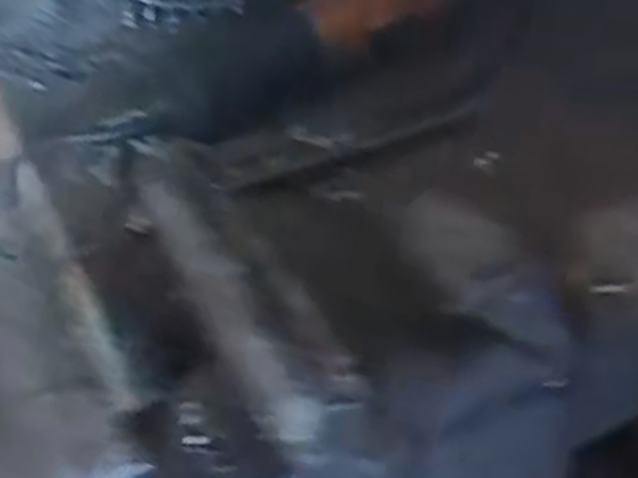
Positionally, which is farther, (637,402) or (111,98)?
(111,98)

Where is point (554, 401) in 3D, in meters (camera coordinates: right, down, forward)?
(0.087, 0.059, 0.381)

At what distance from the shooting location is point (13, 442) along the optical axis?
0.29 metres

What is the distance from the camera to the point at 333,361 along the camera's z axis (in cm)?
30.4

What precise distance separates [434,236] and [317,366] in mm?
89

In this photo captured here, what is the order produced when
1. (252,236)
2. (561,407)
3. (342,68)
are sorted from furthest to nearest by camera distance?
(342,68), (561,407), (252,236)

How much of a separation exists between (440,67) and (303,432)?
508mm

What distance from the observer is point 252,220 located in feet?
1.17

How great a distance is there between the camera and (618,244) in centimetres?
43.2

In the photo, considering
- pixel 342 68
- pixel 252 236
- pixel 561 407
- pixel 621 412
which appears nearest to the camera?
pixel 252 236

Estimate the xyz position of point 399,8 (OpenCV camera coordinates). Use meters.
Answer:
(0.061, -0.174, 0.766)

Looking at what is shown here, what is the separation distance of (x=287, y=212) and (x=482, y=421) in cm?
10.1

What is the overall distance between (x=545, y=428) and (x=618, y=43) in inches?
17.20

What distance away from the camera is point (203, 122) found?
0.72 m

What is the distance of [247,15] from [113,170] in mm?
168

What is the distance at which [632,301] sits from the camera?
1.360 feet

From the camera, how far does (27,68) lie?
78.7 cm

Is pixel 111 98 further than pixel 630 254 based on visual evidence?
Yes

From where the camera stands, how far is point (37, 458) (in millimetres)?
286

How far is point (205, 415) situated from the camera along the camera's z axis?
38.2 centimetres

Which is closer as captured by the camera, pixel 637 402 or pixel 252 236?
pixel 252 236

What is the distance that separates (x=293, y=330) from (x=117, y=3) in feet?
1.90

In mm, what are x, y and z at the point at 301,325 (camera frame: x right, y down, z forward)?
(-5, 26, 313)
